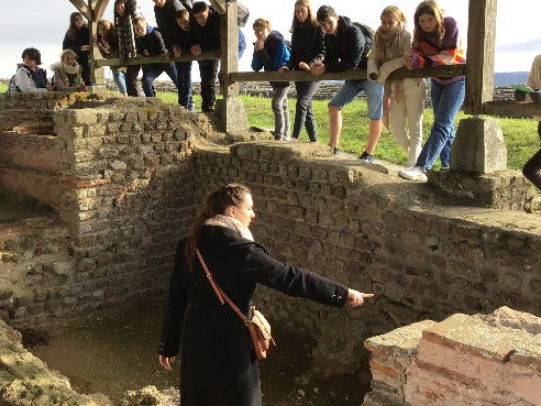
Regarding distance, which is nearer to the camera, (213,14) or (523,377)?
(523,377)

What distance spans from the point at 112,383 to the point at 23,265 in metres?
1.81

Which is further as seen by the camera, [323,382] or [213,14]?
[213,14]

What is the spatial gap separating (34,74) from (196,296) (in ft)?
26.4

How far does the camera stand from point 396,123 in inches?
264

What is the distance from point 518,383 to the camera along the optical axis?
283 cm

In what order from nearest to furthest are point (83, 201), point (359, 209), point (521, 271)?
point (521, 271), point (359, 209), point (83, 201)

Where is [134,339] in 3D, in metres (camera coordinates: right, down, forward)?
(-1.57, 1.57, 6.95)

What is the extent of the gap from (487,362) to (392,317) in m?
2.87

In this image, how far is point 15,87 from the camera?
9923mm

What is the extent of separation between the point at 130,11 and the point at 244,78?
3.09m

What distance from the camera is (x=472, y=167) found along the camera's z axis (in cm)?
552

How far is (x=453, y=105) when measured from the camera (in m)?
6.10

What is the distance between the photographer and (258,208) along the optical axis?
7.05 meters

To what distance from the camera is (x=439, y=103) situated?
6215mm

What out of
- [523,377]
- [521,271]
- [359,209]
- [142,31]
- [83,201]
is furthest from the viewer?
[142,31]

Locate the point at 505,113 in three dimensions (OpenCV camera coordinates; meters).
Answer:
(2.07, -0.79, 5.30)

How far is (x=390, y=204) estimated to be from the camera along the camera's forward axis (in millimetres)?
5622

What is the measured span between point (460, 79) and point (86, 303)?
5.00 metres

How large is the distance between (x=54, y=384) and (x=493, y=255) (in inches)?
142

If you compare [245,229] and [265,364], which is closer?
[245,229]

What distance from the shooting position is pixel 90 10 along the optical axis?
11564 millimetres

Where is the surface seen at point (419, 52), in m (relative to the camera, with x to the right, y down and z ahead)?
(1.50, -1.52, 6.00)
